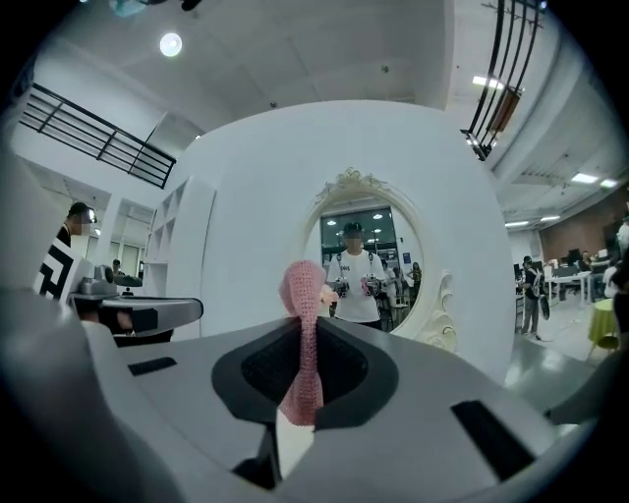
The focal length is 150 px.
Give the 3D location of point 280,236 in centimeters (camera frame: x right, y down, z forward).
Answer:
(-15.1, -4.7, 69.3)

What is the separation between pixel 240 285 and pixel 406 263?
2.574 feet

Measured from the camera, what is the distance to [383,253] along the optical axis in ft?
1.769

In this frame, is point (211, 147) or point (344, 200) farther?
point (211, 147)

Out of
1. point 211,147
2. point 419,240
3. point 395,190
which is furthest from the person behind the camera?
point 211,147

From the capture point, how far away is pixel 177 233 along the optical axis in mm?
774

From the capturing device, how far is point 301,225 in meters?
0.653

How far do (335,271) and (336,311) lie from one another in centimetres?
16.0

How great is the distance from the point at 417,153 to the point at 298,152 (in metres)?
0.612

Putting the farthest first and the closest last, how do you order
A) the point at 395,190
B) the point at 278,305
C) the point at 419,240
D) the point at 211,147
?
1. the point at 211,147
2. the point at 278,305
3. the point at 395,190
4. the point at 419,240

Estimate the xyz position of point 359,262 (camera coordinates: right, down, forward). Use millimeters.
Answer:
(186, 66, 572)

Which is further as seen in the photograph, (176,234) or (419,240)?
(176,234)

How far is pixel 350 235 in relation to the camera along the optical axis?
0.598 metres

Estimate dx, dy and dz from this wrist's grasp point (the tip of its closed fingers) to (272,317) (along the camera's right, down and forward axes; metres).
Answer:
(-0.172, 0.270, 0.512)

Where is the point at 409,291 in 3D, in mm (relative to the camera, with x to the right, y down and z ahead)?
(349, 163, 468)

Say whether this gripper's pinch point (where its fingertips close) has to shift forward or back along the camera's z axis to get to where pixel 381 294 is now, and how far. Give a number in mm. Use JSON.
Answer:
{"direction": "forward", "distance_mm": 407}

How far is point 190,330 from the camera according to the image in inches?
29.30

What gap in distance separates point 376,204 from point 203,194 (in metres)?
1.178

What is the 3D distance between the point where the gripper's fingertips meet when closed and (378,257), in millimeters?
512

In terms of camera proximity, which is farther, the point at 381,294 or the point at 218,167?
the point at 218,167

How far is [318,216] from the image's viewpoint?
25.09 inches

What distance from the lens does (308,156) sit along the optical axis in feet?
2.385

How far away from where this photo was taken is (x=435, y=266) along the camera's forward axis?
0.417m

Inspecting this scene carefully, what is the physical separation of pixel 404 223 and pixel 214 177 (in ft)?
4.694

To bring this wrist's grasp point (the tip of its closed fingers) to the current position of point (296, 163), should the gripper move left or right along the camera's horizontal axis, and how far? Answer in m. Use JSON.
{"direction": "left", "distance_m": 0.081}

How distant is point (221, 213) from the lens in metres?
0.937

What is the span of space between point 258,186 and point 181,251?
66.9 cm
